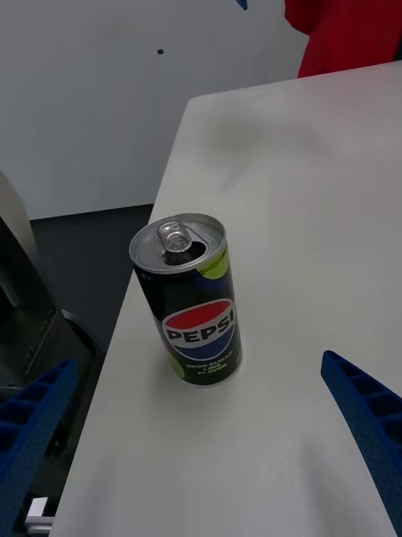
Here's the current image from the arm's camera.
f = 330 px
| gripper opening for the can | 46 mm |
| real length of the can | 110 mm |
| depth reading for the can | 168 mm |
